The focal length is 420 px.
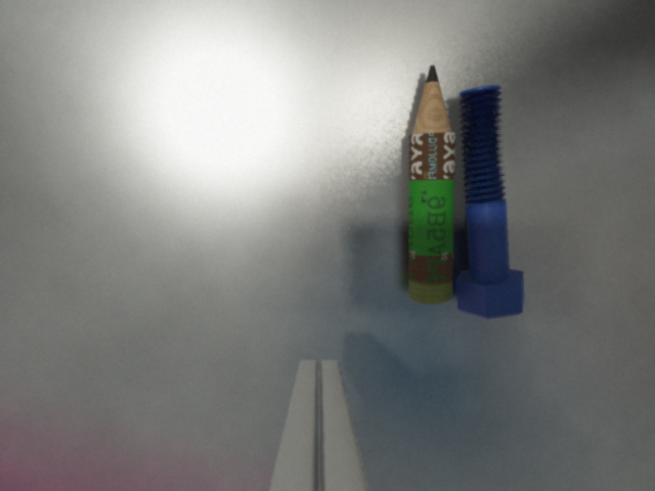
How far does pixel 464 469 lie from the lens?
20.7 centimetres

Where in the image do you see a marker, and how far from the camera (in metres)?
(431,198), 0.164 metres

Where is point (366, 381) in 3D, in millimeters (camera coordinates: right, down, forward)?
(18, 63, 196)

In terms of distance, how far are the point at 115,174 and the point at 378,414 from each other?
0.520 ft

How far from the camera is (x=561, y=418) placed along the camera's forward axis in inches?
8.03

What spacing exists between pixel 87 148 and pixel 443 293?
15.7cm

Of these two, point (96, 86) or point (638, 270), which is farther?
point (638, 270)

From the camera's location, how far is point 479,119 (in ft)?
0.522

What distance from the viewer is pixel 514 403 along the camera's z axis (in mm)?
201

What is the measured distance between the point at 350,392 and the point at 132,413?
0.331 feet

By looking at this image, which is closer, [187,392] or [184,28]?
[184,28]

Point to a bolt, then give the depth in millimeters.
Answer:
(486, 215), 164 millimeters

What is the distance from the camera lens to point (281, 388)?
0.195 meters

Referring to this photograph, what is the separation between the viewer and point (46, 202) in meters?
0.175

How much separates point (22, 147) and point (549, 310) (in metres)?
0.237

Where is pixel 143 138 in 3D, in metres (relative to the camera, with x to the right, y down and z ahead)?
(-0.075, -0.044, 0.172)

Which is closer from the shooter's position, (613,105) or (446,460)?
(613,105)

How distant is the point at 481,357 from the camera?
196mm

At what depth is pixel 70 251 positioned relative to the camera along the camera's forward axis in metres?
0.179
